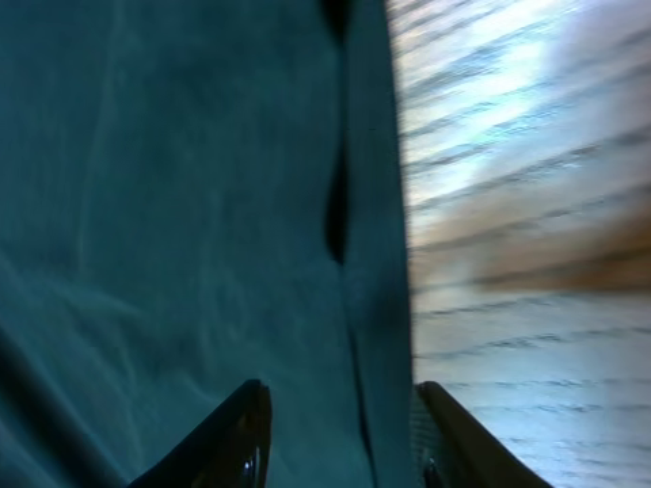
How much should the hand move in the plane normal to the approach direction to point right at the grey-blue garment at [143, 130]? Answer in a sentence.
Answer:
Shift 7.2 centimeters to the left and 4.2 centimeters up.
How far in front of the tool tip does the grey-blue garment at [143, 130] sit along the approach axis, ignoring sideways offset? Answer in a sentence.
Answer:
That'd be 8.9 centimeters.
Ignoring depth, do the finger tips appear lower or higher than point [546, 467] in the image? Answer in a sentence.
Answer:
In the image, the finger tips appear higher than point [546, 467].
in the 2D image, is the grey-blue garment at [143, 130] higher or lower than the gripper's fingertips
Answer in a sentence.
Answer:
In the 2D image, the grey-blue garment at [143, 130] appears higher than the gripper's fingertips.
